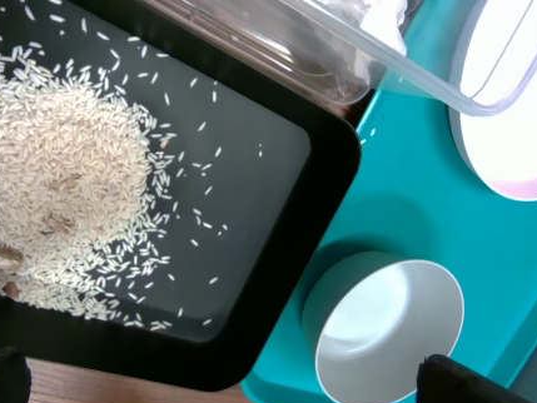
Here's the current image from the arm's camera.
> Gripper needs to go left or right to reach the teal tray at <419, 212>?
Right.
> Suppose you drive the end effector forward by 300 millimetres. Would you still come up short of the black tray at <281, 188>? Yes or no?
No.
> Tell me the sideways offset of the black tray at <281, 188> relative to the end effector.
Right by 37 millimetres.
